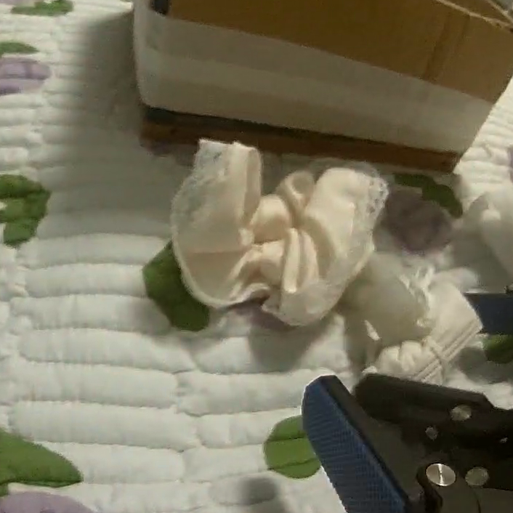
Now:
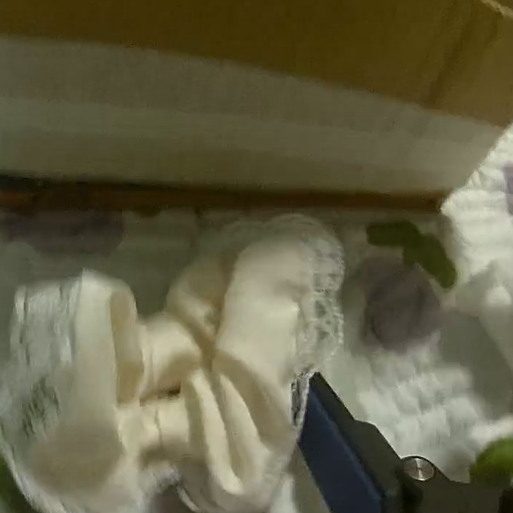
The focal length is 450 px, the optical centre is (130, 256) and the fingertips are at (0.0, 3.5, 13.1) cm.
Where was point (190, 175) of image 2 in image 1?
[279, 120]
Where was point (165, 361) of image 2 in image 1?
[271, 215]
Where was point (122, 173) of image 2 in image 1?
[236, 114]
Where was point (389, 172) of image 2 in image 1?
[409, 129]
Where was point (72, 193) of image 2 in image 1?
[198, 131]
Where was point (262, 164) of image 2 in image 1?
[326, 115]
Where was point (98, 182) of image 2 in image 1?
[220, 119]
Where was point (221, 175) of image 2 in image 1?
[299, 121]
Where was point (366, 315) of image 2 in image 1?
[396, 228]
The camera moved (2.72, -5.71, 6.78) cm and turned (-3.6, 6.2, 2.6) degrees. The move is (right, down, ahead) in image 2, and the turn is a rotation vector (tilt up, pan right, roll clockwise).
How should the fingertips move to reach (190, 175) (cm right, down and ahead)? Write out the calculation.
Same point in image 1: (279, 120)
Lens distortion: too large to triangulate
Estimated depth: about 14.0 cm
Right of the camera = (x - centre x) * depth / focal length = (190 - 130) * 14.0 / 450 = 1.9 cm
Down from the camera = (y - centre y) * depth / focal length = (175 - 256) * 14.0 / 450 = -2.5 cm
From the fingertips = (right, down, depth) - fingertips = (1.9, -2.5, 14.0) - (0.0, 3.5, 13.1) = (1.9, -6.0, 0.9) cm
Would closing now pinch that exact spot? no
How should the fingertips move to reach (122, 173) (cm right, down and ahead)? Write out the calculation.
Same point in image 1: (236, 114)
Lens distortion: too large to triangulate
Estimated depth: about 13.7 cm
Right of the camera = (x - centre x) * depth / focal length = (122 - 130) * 13.7 / 450 = -0.2 cm
Down from the camera = (y - centre y) * depth / focal length = (173 - 256) * 13.7 / 450 = -2.5 cm
From the fingertips = (right, down, depth) - fingertips = (-0.2, -2.5, 13.7) - (0.0, 3.5, 13.1) = (-0.2, -6.0, 0.6) cm
Would closing now pinch that exact spot? no
